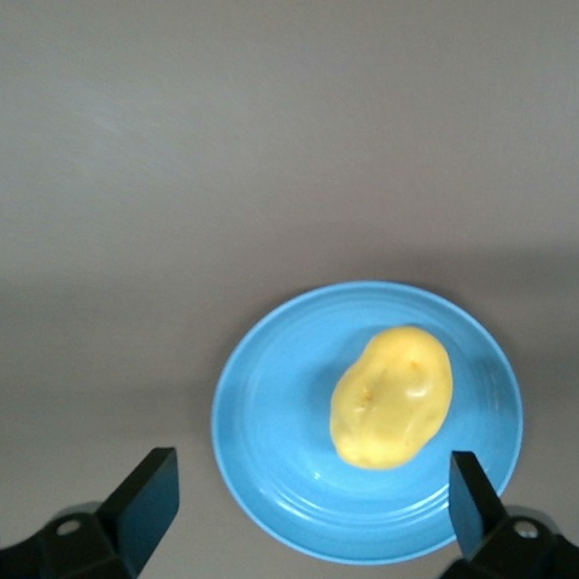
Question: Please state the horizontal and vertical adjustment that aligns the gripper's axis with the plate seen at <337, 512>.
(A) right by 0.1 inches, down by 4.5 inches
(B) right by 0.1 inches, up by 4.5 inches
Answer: (A)

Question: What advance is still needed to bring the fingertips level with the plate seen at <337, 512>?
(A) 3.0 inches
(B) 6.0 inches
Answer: (B)

